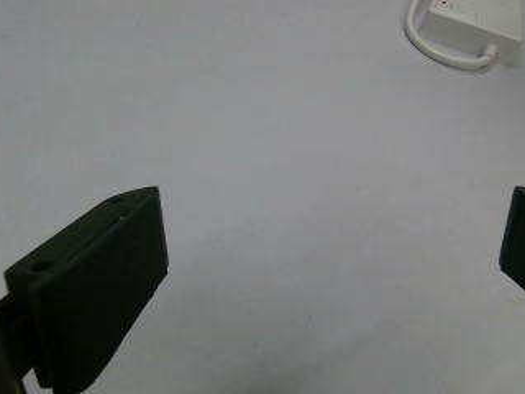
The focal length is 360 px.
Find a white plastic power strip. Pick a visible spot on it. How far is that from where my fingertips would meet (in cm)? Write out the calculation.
Where the fingertips would meet: pixel (342, 203), depth ~ 11.2 cm
White plastic power strip: pixel (474, 27), depth ~ 30.3 cm
Ahead = object depth - fingertip depth = 30.3 - 11.2 = 19.1 cm
Right of the fingertips ~ 13.1 cm
Down from the fingertips ~ -14.8 cm
Straight-line distance = sqrt(ahead**2 + right**2 + down**2) = sqrt(19.1**2 + 13.1**2 + (-14.8)**2) = 27.5 cm
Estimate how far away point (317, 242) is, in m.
0.171
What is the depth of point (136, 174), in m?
0.178
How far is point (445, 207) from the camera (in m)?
0.198
